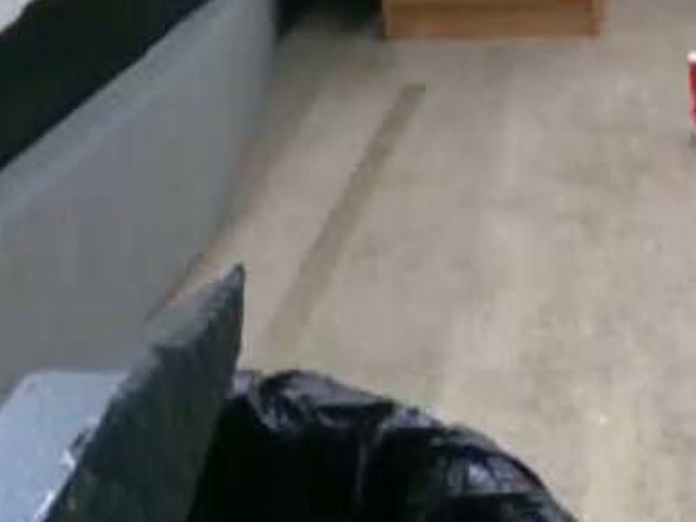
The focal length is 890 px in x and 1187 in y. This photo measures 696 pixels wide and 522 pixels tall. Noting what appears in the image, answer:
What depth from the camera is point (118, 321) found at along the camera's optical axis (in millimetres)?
920

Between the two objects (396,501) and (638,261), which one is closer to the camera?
(396,501)

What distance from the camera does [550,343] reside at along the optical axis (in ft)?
2.737

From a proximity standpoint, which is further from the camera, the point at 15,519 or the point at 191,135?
the point at 191,135

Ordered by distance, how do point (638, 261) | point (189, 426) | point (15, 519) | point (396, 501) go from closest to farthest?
point (15, 519) → point (189, 426) → point (396, 501) → point (638, 261)

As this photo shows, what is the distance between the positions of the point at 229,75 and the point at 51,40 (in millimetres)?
354

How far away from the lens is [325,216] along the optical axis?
1119 mm

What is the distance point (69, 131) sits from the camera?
0.866 meters

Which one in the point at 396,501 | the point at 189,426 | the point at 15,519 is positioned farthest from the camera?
the point at 396,501

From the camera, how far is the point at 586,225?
100.4 centimetres

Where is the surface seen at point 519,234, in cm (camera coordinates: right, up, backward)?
(20.0, 2.3, -101.3)

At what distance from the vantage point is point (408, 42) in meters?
1.625

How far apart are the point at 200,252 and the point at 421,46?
2.205ft

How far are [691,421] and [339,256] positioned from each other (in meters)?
0.448

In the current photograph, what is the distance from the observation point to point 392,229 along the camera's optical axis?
1067mm

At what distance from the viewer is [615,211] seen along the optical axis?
40.06 inches

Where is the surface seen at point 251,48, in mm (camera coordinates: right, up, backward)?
(-129, 224, -1308)

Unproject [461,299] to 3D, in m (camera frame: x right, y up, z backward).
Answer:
(0.120, -0.031, -0.919)

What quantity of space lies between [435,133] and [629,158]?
28.7 centimetres

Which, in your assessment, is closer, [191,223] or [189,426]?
[189,426]

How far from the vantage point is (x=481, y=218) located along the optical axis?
1.051 metres

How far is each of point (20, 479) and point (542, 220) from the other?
0.970 meters

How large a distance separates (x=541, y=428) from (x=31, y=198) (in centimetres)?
44.7
